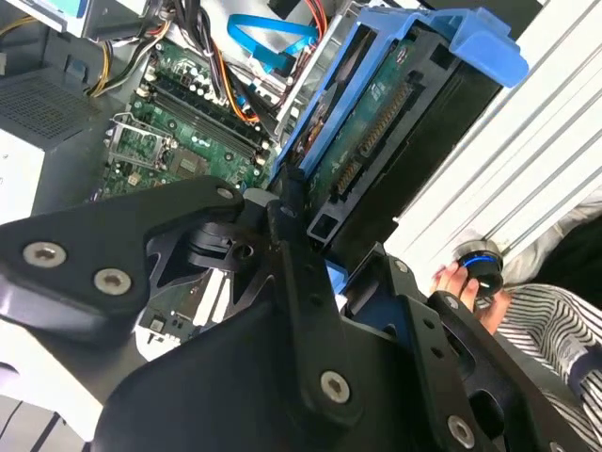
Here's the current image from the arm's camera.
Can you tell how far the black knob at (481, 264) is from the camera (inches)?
Approx. 19.4 inches.
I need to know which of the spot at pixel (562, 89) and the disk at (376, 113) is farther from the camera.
The spot at pixel (562, 89).
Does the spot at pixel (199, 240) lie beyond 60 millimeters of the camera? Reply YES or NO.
YES.
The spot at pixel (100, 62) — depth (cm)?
Approx. 41.5 centimeters.
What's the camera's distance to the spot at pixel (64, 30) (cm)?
Approx. 25.5 centimeters.
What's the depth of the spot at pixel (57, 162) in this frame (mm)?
Approx. 344 millimeters.
